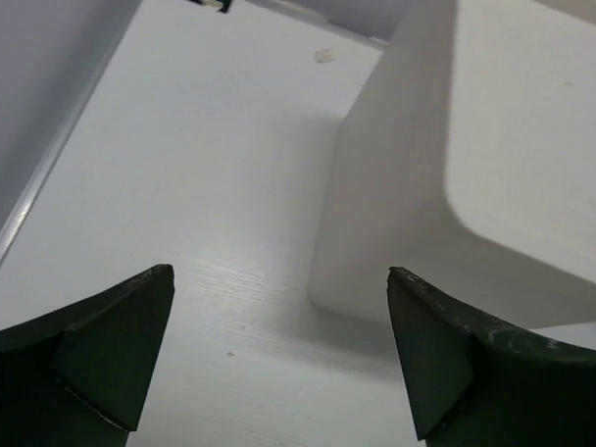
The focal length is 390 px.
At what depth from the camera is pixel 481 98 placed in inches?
10.79

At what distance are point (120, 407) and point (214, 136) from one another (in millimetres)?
422

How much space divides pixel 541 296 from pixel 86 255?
41.7 cm

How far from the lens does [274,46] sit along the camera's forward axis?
22.09 inches

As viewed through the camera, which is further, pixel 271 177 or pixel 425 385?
pixel 271 177

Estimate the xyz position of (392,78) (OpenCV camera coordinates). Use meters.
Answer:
(0.088, -0.135, 0.362)

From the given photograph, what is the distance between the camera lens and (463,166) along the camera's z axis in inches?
9.81

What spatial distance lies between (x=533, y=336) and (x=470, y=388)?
0.057 ft

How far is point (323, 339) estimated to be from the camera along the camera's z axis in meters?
0.434

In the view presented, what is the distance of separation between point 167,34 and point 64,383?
0.551m

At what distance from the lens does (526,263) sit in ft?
0.703

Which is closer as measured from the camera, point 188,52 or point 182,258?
point 182,258

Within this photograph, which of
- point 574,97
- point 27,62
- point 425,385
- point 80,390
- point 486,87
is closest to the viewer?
point 80,390

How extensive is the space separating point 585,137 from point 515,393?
301 mm

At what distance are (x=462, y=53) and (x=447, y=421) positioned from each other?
0.226 metres

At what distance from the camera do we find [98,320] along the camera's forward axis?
93mm

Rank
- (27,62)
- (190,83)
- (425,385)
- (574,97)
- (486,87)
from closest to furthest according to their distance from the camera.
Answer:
(425,385), (486,87), (574,97), (27,62), (190,83)

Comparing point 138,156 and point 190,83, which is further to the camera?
point 190,83

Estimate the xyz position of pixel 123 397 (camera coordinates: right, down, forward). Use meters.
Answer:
(-0.049, 0.049, 0.106)

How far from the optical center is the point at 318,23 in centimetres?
60.0

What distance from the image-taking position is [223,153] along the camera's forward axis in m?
0.485

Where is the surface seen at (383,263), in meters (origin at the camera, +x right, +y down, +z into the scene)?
(0.064, 0.030, 0.288)

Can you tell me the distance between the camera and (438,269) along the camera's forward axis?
26.1 cm
